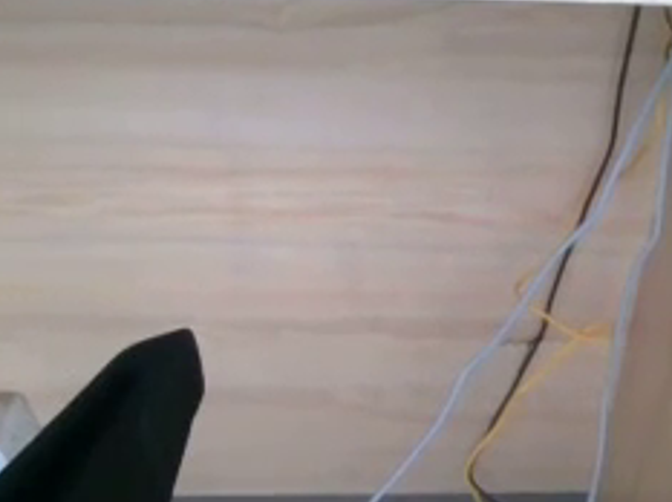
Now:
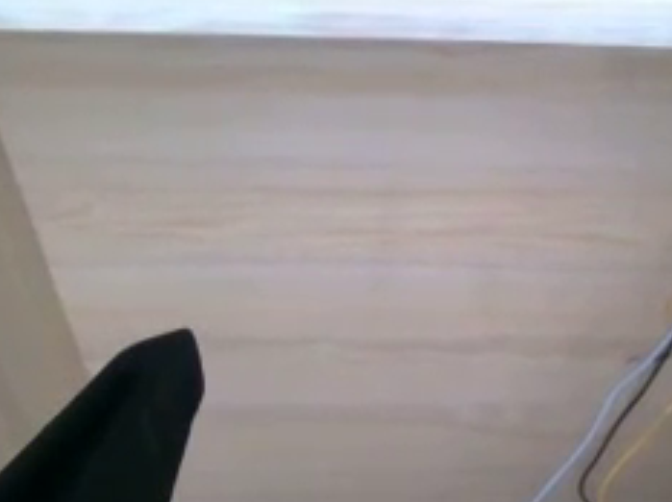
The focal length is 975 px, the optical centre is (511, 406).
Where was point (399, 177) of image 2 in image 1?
[243, 154]
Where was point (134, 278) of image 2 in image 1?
out of view
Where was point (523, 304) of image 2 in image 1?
[387, 283]
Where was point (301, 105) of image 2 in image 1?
[135, 81]
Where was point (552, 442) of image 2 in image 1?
[438, 425]
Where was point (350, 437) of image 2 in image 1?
[235, 416]
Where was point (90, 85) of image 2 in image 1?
out of view
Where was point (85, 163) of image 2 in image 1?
out of view
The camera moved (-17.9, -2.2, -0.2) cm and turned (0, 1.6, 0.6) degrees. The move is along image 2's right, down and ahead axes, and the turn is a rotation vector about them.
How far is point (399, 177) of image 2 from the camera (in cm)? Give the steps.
Same point in image 1: (243, 154)
Lens distortion: small
Corrected for the turn = (243, 154) rotated by (0, -1.6, -0.6) degrees = (211, 155)
Shift in x = 211 − 399 = -188 px
Pixels from centre = 211 − 511 = -300 px
Depth = (focal length × move right − pixels from centre × move ahead) ÷ shift = (975 × (-17.9) − (-300) × (-0.2)) ÷ (-188) = (-17452.5 − 60) ÷ (-188) = -17512.5 ÷ (-188) = 93.2 cm
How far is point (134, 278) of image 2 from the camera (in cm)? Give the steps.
Same point in image 1: out of view, so can't triangulate
Depth by eye ≈ 99.4 cm
